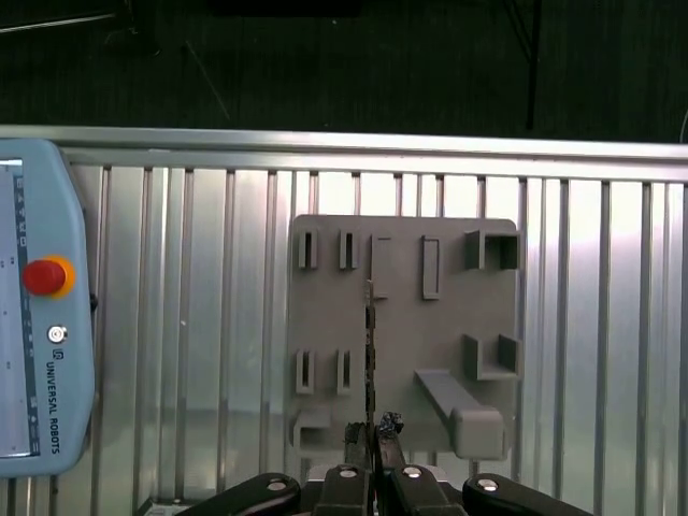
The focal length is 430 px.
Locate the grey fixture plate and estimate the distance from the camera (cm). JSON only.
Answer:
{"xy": [403, 321], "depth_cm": 39.4}

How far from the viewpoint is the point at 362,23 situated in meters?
1.219

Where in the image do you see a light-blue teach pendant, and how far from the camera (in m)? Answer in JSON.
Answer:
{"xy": [39, 321], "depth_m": 0.365}

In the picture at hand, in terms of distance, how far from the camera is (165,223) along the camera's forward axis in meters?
0.402

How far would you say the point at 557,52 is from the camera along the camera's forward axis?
1.231m

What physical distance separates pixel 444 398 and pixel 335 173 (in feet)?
0.724

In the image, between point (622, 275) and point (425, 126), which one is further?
point (425, 126)

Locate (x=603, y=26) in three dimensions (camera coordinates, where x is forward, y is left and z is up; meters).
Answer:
(1.239, -0.765, 0.696)

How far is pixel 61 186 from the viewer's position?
1.198ft

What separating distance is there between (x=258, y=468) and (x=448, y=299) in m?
0.239

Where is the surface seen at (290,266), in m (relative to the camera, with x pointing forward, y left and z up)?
(0.398, 0.050, -0.003)

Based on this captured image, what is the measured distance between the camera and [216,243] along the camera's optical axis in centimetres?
40.1

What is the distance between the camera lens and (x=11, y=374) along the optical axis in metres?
0.369

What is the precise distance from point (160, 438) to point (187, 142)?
0.281 m

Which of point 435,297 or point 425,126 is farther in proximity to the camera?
point 425,126

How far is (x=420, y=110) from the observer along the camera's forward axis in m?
1.213

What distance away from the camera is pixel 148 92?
3.961 feet

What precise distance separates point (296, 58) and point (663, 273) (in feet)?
3.610

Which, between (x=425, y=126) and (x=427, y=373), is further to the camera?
(x=425, y=126)
